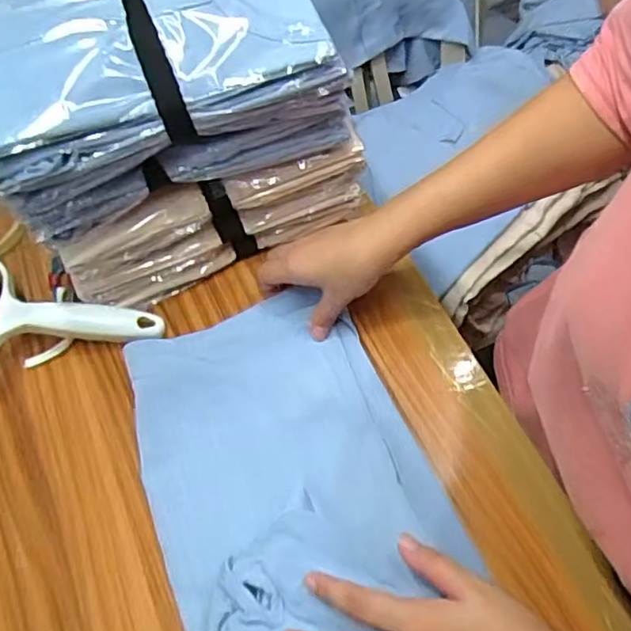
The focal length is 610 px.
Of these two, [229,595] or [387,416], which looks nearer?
[229,595]

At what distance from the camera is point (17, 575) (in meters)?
0.47

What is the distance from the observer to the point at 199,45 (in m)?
0.42

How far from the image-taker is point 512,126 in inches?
16.50

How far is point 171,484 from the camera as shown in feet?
1.57

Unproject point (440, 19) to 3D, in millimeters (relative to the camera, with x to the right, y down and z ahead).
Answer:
(225, -531, 1054)

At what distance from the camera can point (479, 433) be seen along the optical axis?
484mm

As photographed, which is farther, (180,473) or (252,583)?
(180,473)

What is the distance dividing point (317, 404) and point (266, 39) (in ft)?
0.90

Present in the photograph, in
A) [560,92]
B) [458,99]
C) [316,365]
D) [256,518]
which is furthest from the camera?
[458,99]

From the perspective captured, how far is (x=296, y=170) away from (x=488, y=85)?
60.9 cm

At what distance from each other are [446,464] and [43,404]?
0.33 m

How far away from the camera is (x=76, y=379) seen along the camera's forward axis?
0.54 meters

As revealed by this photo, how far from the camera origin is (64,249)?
491 mm

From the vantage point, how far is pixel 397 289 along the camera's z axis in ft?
1.79

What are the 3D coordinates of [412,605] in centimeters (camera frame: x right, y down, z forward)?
(5.9, 17.1, 36.9)

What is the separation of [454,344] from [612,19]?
0.896ft

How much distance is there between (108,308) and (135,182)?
0.402 ft

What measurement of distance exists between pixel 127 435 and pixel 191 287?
0.444 ft

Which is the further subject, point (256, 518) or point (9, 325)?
point (9, 325)

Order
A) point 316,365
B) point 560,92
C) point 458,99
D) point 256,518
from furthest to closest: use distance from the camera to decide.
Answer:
point 458,99
point 316,365
point 256,518
point 560,92

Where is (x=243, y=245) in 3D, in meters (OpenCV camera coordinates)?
(-0.063, -0.065, 0.566)

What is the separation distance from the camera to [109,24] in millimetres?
422
